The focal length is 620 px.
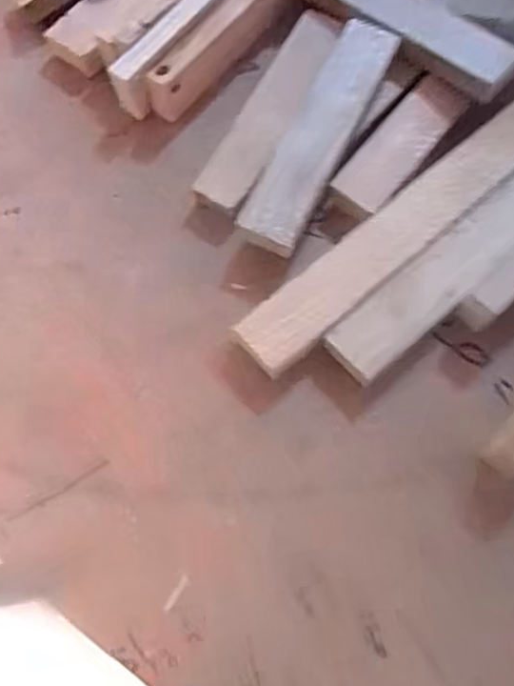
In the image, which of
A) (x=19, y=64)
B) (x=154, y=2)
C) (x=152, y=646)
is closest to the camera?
(x=152, y=646)

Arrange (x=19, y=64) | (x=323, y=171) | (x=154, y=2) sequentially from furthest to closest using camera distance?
(x=19, y=64) > (x=154, y=2) > (x=323, y=171)

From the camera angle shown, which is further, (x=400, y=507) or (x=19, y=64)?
(x=19, y=64)

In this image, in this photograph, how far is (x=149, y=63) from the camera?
1.265ft

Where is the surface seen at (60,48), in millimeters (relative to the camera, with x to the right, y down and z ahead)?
(-137, -207, 433)

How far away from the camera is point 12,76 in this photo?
44.0cm

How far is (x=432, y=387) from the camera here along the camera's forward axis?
1.154 ft

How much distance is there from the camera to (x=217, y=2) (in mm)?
393

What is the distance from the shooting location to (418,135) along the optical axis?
377 mm

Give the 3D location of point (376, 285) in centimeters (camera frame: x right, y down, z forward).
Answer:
(6.9, -3.3, 35.0)

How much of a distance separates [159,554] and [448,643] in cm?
15.5

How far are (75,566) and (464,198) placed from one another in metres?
0.302

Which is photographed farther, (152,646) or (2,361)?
(2,361)

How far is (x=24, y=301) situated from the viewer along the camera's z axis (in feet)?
1.268

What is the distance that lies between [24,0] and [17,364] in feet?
0.858

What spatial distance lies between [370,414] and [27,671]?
22.0 cm

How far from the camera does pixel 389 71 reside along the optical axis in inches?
15.17

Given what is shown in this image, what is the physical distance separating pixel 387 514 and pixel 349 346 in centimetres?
9.3

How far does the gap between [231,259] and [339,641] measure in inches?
8.74

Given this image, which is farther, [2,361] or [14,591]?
[2,361]

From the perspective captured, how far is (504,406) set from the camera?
345mm

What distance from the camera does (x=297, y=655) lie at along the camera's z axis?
315mm

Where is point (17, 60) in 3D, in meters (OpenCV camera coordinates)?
(-0.172, -0.203, 0.446)
